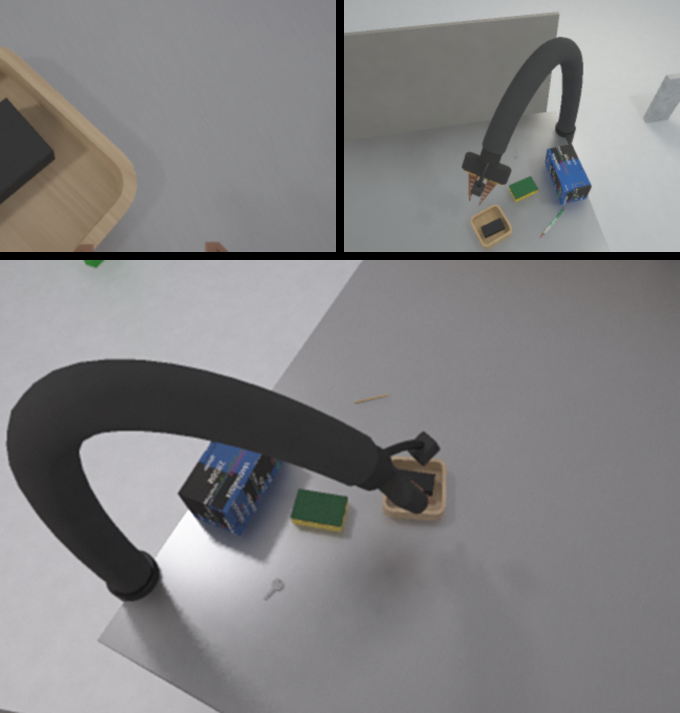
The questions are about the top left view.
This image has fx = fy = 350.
How much farther than the spot at pixel (105, 75) is the spot at pixel (250, 47) from the camera? Give it in cm. Roughly is fine. Answer in a sentence. Answer: My estimate is 3 centimetres.
Is the spot at pixel (86, 196) nearer the camera than the spot at pixel (298, 110) is? Answer: Yes
What's the range from the camera to the spot at pixel (17, 192)? Give it in cm. Roughly is fine. Tell me briefly. Answer: Around 18 centimetres.
